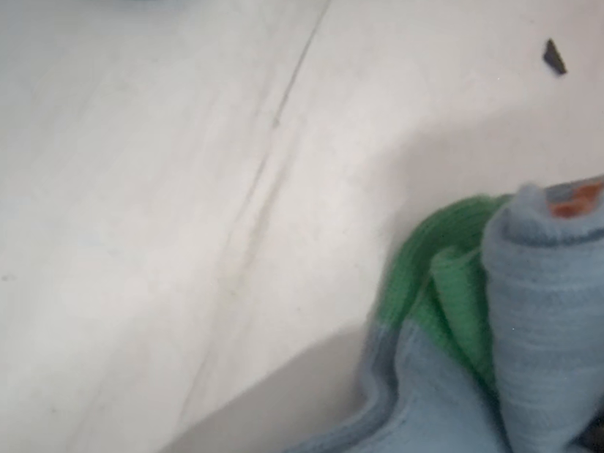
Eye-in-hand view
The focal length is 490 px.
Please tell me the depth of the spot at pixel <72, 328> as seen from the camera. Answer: 8.6 centimeters.
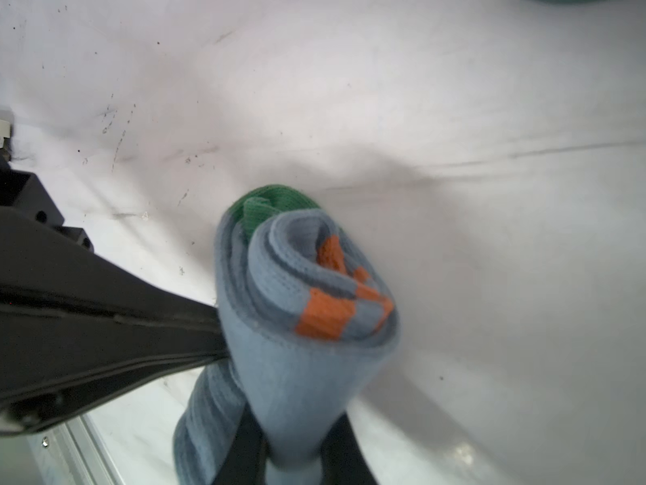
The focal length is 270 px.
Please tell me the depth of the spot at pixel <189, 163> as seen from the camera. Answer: 13.9 centimeters.
